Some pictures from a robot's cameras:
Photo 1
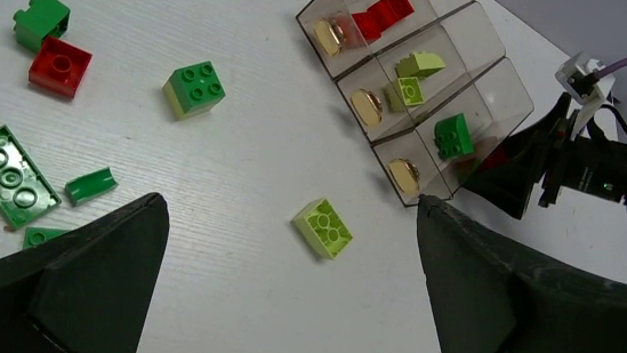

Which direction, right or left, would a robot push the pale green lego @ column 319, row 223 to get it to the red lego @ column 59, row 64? left
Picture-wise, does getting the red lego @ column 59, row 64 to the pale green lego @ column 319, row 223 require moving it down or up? down
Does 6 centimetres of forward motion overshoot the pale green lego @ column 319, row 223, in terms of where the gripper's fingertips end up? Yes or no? no
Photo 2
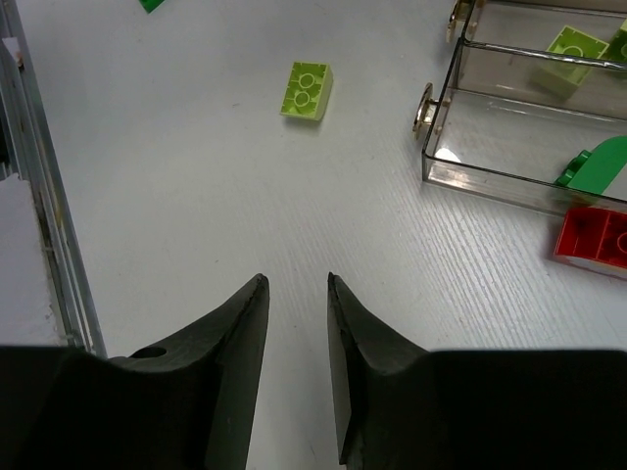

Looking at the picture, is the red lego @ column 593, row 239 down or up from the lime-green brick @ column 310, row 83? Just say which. down
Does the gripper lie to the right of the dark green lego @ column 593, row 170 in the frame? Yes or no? no
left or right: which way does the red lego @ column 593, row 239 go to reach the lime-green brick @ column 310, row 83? left
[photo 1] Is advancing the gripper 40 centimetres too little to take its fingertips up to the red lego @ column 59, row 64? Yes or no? no
